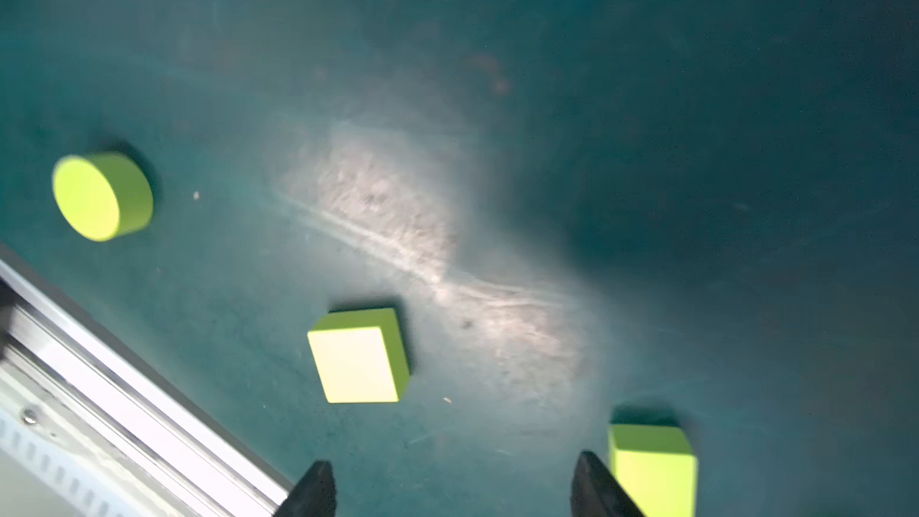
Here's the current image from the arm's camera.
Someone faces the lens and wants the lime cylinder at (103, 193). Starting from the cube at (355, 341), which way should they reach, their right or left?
Right.
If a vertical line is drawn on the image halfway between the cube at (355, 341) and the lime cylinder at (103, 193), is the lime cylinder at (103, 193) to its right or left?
Left.
